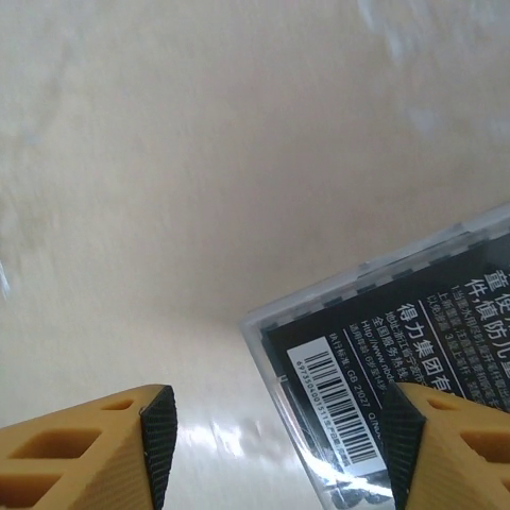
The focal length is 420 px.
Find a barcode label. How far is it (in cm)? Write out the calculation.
Position in the image: (330, 397)
Endpoints: (305, 344), (368, 474)
Size in pixels = √((368 - 305)² + (474 - 344)²) = 144 px
Physical size ≈ 3.6 cm
Distance from the camera = focal length · physical size / size in pixels = 420 · 3.6 / 144 = 10.5 cm
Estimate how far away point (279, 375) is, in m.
0.10
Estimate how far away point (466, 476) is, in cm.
5.7
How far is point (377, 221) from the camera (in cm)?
9.8
